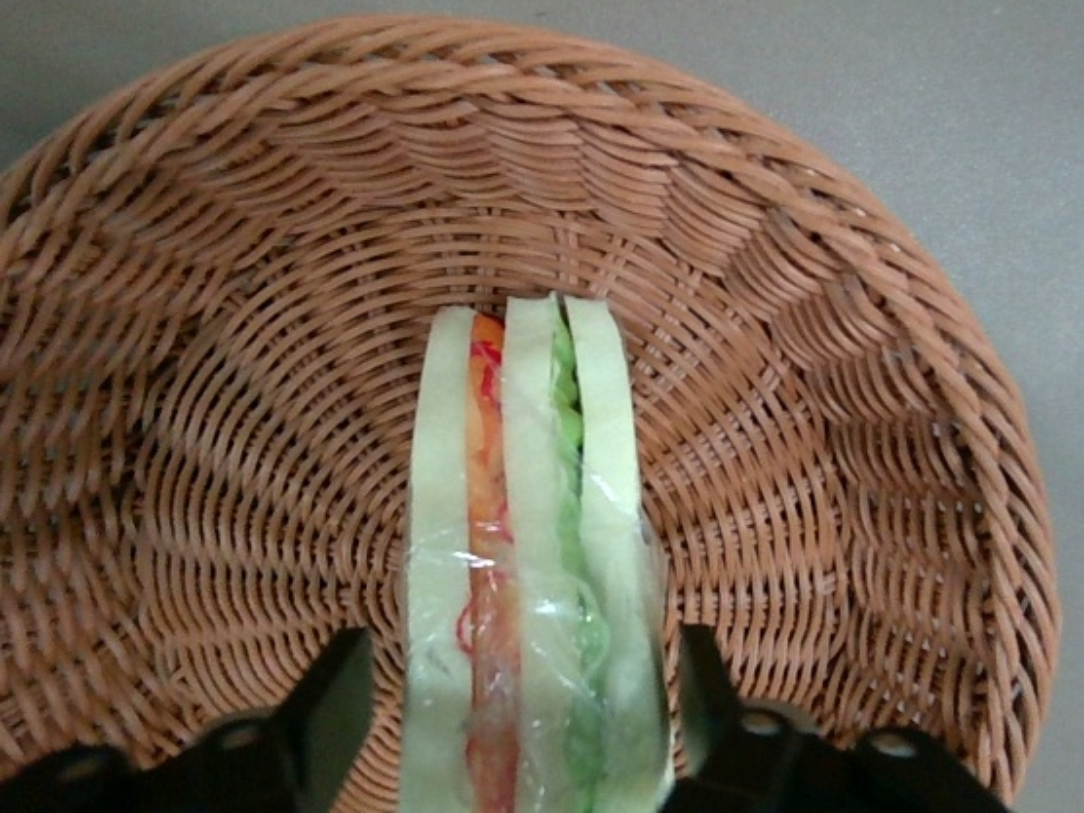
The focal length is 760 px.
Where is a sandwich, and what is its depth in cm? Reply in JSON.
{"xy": [535, 706], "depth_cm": 13.5}
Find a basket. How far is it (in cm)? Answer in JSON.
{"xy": [236, 246], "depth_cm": 19.7}
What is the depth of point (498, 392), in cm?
17.0
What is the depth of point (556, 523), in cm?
15.2
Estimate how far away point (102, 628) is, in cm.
22.1
